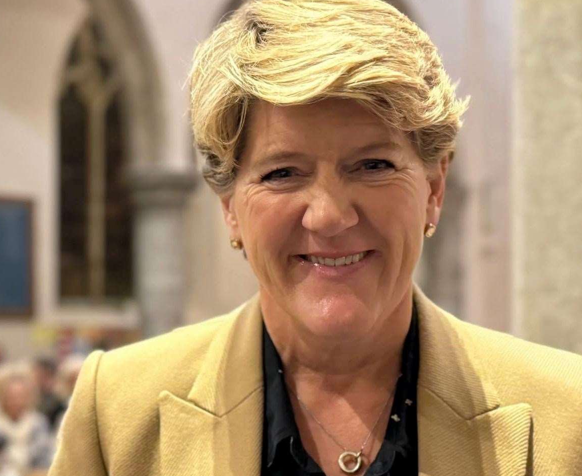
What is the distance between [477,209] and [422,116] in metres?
11.4

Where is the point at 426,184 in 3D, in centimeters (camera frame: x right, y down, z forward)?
(18, -7, 144)

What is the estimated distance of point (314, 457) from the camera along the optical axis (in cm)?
147

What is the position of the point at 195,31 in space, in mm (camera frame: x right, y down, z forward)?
(-996, -2150, 11244)

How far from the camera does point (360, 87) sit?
4.24 feet

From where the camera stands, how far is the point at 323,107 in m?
1.33

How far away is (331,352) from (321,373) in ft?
0.17

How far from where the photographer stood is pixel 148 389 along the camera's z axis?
60.4 inches

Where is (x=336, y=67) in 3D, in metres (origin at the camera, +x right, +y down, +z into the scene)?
(0.05, -0.20, 1.28)

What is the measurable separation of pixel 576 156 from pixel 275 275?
2.16m

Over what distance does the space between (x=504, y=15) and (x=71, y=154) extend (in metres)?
5.50

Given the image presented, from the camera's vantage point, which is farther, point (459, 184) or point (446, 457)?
point (459, 184)

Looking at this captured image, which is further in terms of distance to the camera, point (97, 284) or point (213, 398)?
point (97, 284)

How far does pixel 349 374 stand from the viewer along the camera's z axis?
153 cm

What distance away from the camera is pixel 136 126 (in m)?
10.9

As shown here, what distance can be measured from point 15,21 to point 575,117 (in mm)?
10722

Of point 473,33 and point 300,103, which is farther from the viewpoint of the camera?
point 473,33

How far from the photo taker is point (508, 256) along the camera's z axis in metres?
12.8

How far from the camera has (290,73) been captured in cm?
131

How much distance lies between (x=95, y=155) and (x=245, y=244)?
12.2 metres

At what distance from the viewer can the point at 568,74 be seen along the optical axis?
3344mm
